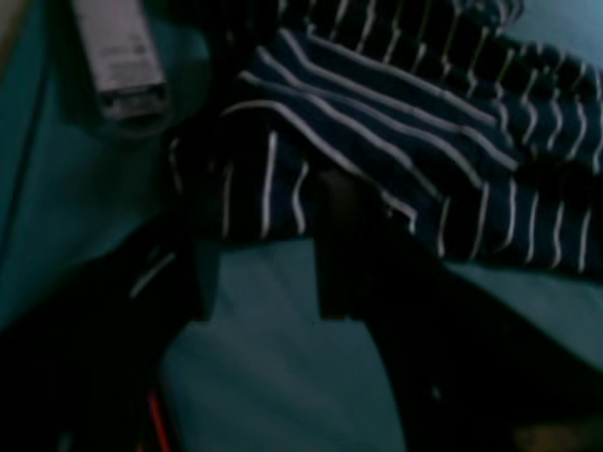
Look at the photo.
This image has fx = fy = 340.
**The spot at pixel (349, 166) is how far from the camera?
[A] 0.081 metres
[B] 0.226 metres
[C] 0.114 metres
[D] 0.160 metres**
[B] 0.226 metres

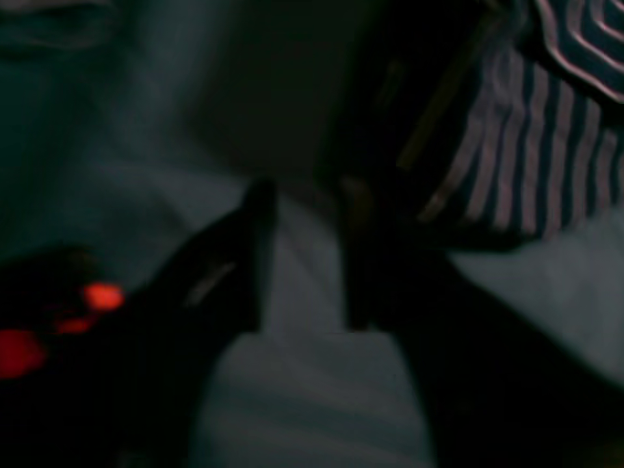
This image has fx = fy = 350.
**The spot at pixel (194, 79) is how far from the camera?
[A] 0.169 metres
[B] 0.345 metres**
[A] 0.169 metres

